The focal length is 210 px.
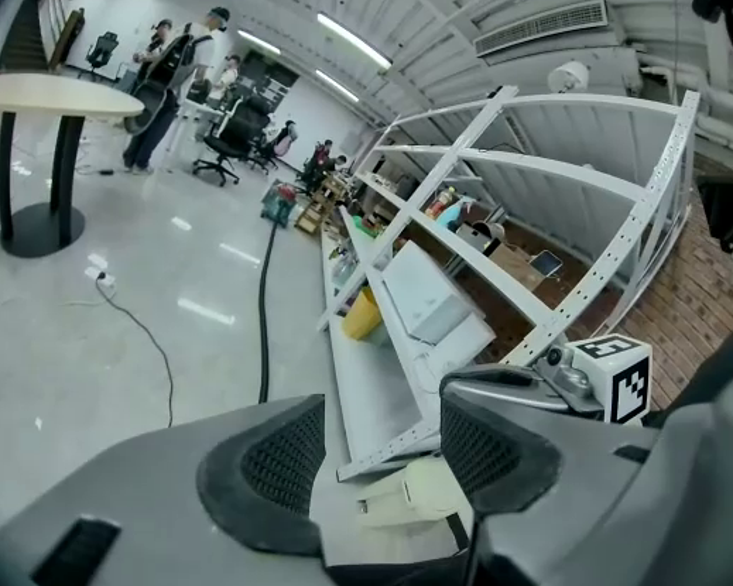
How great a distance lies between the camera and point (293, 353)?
1.232m

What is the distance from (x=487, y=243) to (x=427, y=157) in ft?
3.977

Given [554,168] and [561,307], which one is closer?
[561,307]

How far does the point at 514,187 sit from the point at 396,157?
5.885ft

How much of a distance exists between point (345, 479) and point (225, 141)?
3.616 m

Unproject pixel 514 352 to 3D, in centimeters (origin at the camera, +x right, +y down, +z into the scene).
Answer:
(36.0, 14.7, 44.4)

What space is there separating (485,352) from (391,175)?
10.761ft

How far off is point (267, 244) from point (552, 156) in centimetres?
238.6

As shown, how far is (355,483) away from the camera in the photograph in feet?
2.625

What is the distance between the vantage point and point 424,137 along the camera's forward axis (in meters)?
2.216

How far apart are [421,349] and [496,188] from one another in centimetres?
102.4

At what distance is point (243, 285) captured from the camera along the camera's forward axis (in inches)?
54.99

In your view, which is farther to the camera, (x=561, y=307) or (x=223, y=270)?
(x=223, y=270)

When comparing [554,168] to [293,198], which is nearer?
[554,168]

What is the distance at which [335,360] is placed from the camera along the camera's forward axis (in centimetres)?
118.5

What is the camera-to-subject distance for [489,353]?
110.0 centimetres

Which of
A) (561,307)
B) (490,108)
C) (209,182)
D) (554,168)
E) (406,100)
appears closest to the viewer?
(561,307)

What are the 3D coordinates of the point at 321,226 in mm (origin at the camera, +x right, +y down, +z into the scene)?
(-641, -931, 2921)

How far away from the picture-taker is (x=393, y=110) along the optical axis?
438.9 centimetres

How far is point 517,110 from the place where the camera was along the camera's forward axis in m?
0.796

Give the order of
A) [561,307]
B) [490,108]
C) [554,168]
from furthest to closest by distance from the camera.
1. [490,108]
2. [554,168]
3. [561,307]

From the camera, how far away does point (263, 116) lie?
7.466 ft

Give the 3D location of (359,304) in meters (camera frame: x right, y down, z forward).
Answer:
(-0.043, 0.067, 1.272)
